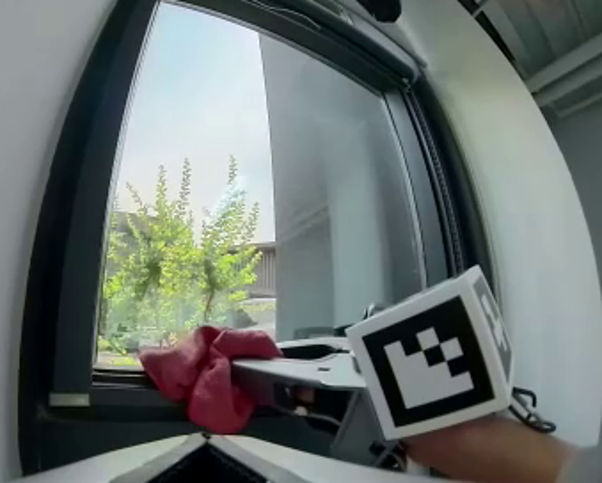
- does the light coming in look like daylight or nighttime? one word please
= daylight
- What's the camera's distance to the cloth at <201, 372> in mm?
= 187
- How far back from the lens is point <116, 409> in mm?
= 142
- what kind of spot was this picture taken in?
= it's indoors, right by a dark-framed window with green plants outside.
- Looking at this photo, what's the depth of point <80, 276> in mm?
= 157
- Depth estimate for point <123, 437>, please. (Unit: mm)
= 144
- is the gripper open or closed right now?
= it looks closed, since it's holding onto some fabric.
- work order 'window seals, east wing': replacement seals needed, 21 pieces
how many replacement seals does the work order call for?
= it calls for 21 pieces.
